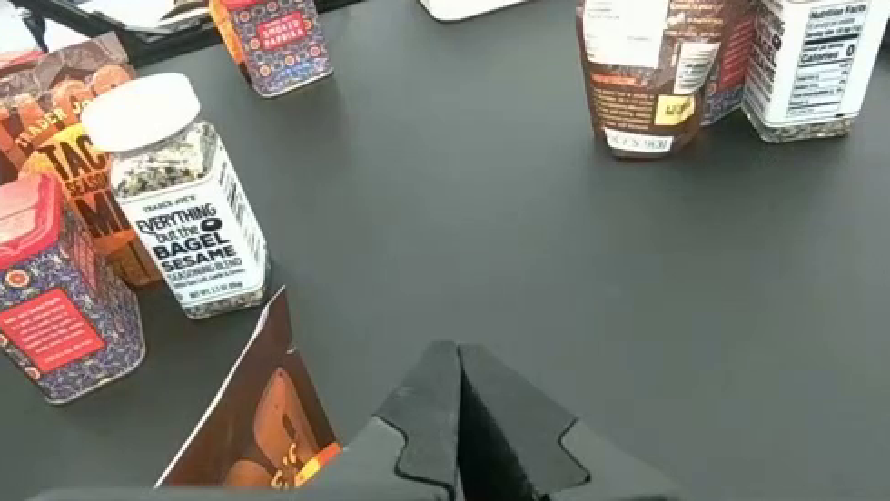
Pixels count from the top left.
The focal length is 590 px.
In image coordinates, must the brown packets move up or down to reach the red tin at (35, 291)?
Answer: down
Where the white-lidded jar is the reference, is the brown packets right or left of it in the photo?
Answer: left
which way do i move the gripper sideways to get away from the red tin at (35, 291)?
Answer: right
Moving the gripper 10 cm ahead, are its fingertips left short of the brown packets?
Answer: Yes
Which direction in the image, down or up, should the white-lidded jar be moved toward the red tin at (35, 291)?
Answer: down
